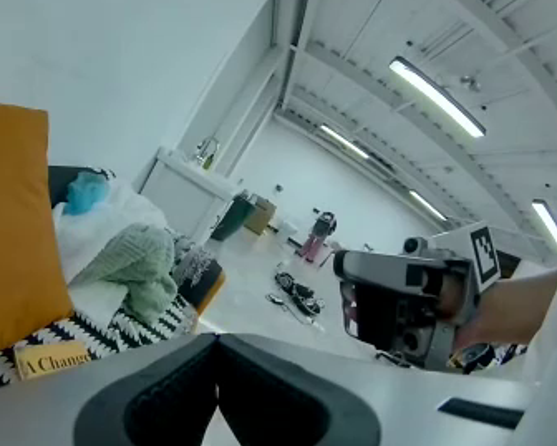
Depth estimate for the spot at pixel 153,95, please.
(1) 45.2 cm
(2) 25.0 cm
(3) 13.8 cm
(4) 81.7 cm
(4)
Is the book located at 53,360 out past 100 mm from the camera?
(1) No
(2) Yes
(2)
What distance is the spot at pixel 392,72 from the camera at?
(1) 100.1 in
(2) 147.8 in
(1)
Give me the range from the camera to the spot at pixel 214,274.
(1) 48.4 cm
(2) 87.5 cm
(2)
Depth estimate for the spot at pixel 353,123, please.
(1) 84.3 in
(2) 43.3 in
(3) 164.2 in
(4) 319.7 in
(3)
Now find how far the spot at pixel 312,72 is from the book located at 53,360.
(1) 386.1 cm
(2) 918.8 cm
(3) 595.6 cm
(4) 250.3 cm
(1)
